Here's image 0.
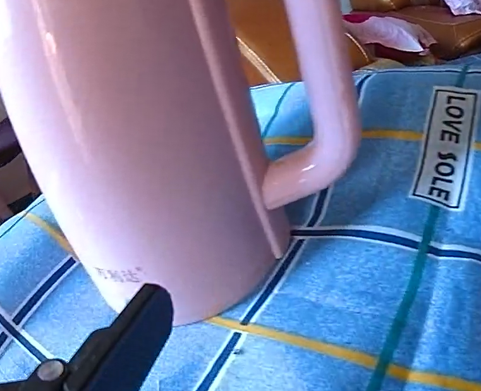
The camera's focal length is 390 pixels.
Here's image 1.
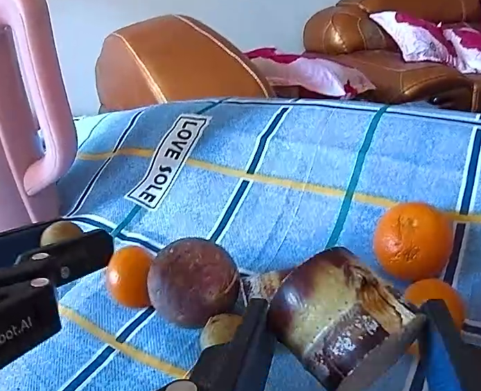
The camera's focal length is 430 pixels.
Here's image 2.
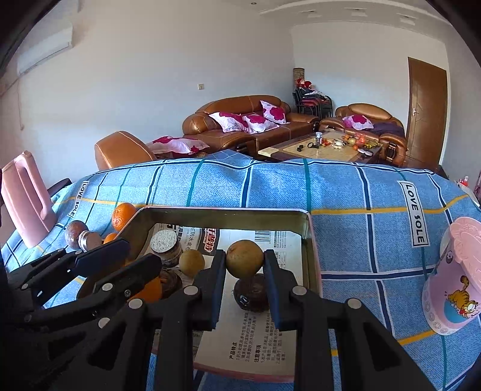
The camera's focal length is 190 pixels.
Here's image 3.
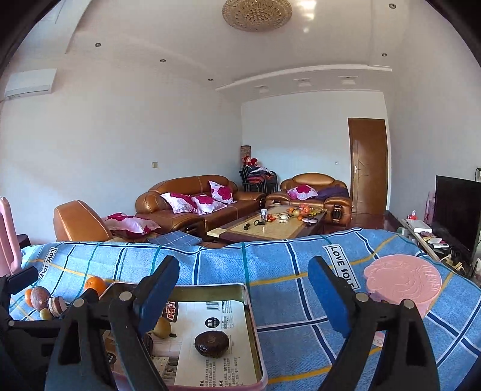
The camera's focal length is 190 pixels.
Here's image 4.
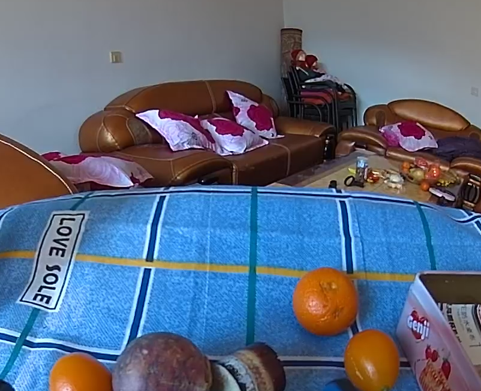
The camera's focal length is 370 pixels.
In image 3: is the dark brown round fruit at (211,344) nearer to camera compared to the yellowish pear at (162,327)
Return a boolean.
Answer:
true
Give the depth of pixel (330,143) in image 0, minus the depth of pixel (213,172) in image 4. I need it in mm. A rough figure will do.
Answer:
-1882
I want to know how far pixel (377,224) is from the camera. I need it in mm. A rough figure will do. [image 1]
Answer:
242
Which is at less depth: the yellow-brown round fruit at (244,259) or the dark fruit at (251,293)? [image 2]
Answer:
yellow-brown round fruit
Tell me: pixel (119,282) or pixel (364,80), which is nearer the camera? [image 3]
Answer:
pixel (119,282)
